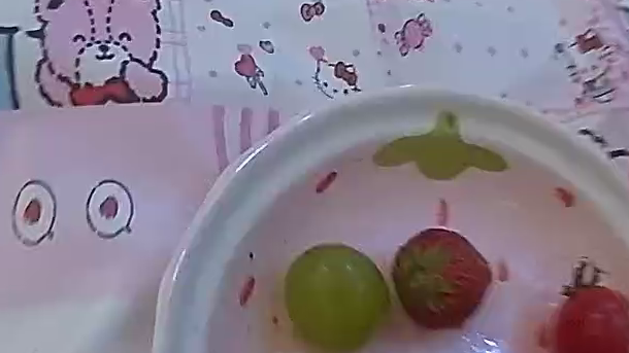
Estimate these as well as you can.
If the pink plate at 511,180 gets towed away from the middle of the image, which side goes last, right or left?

left

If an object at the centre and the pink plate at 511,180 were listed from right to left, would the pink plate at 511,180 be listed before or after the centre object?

before

